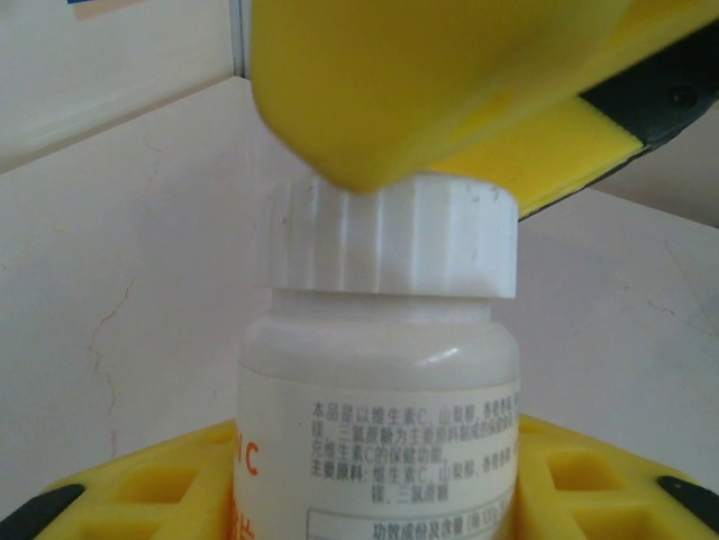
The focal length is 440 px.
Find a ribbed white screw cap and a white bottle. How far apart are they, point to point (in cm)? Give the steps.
Ribbed white screw cap: at (435, 235), depth: about 5.1 cm
White bottle: at (378, 416), depth: about 4.9 cm
Gap in the image plane: about 2.1 cm
Depth gap = 5.1 - 4.9 = 0.2 cm
Distance = sqrt(gap in the image plane^2 + depth gap^2) = sqrt(2.1^2 + 0.2^2) = 2.1 cm
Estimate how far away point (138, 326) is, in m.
0.32
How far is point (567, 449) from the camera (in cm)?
6.7
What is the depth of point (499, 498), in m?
0.06
